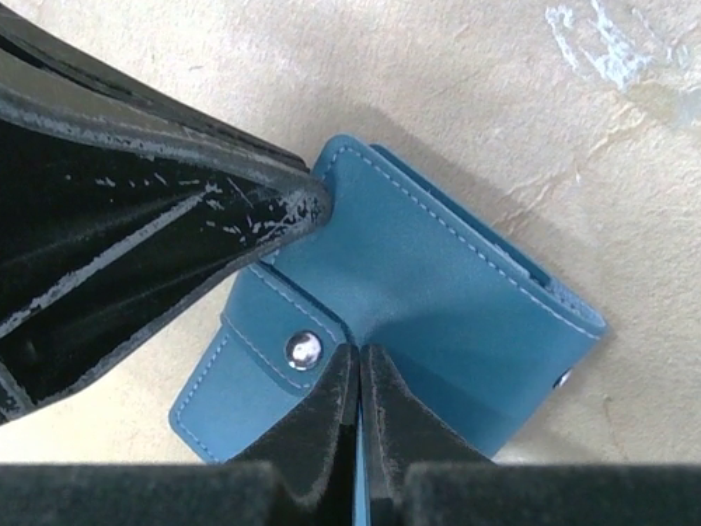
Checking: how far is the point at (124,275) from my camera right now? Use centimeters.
Approximately 12.7 cm.
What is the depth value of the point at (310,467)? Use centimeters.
7.5 cm from the camera.
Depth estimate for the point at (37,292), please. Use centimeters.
Maybe 11.0 cm.
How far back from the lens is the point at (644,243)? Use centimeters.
I'd say 13.4 cm.
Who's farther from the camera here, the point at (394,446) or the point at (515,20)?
It's the point at (515,20).
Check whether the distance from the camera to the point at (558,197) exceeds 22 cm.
Nope
